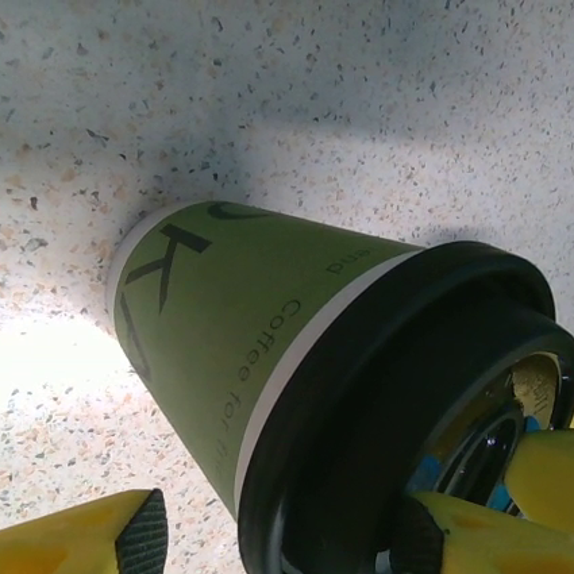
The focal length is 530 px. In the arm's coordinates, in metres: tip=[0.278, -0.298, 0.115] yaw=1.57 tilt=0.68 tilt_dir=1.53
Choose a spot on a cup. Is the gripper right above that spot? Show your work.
Cup: at (231, 331)
Where the gripper would land: (278, 516)
Offset right in the image ≈ 0.008 m, after correcting for the viewing angle (in raw pixels, the point is left of the landing spot)
Offset up in the image ≈ 0.024 m
Image right, in the arm's axes = (cos(yaw), sin(yaw)) = (cos(1.57), sin(1.57)) = (0.001, 1.000)
Image up, in the arm's axes = (-sin(yaw), cos(yaw)) = (-1.000, 0.001)
Move = offset right × image right + offset up × image up = 0.008 × (0.001, 1.000) + 0.024 × (-1.000, 0.001) = (-0.024, 0.008) m
Target = tip + move = (0.278, -0.298) + (-0.024, 0.008) = (0.254, -0.290) m
Length of the move = √((-0.024)² + 0.008²) = 0.025 m
Lined up (within 0.02 m)? 0.025 ≥ 0.02, so no
